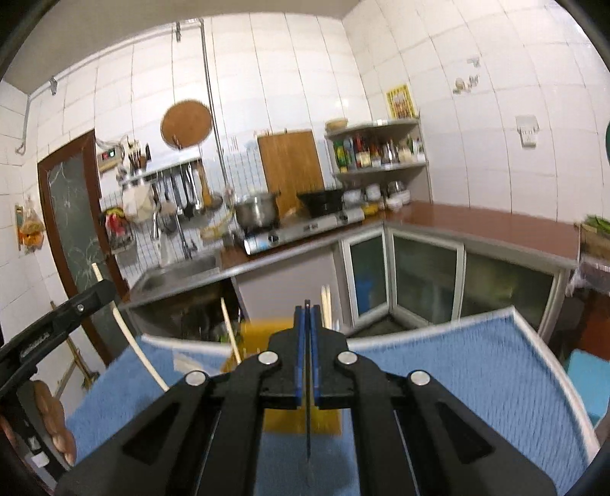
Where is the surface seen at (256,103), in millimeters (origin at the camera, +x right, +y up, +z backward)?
(-355, 1065, -1428)

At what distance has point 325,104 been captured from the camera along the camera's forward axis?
1.633m

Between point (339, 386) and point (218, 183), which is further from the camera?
point (218, 183)

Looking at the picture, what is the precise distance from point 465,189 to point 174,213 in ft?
6.080

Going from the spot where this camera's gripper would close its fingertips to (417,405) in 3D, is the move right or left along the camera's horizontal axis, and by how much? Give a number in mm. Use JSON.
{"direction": "right", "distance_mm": 33}

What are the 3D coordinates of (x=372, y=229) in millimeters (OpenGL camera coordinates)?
(383, 121, -1311)

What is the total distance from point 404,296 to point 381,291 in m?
0.159

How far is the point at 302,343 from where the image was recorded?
91 millimetres

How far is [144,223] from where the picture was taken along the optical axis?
1.303 m

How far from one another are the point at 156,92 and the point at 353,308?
2001 millimetres

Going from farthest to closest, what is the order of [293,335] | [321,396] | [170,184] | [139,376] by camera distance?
[170,184], [139,376], [293,335], [321,396]

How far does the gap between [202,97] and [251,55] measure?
540 mm

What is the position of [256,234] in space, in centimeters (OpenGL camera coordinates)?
(-25.5, 8.5, -119.1)

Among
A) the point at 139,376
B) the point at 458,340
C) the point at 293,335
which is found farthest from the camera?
the point at 139,376

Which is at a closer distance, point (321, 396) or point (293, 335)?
point (321, 396)

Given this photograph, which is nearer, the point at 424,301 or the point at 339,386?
the point at 339,386

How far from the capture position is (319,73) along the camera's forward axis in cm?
154.9

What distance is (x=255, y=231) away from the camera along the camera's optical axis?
125.2 cm

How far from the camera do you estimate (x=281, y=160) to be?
157.3cm

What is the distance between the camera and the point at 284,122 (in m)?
1.543

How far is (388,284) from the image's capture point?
56.94 inches

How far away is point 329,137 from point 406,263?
1110 millimetres

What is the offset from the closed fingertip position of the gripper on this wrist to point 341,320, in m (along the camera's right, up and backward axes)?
(0.225, -0.408, -1.315)

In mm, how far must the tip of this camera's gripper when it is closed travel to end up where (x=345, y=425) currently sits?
269

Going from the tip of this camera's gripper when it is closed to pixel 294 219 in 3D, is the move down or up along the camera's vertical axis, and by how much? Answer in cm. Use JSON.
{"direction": "up", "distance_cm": 22.0}

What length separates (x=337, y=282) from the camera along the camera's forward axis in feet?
4.489

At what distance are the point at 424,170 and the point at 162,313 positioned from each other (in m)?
1.927
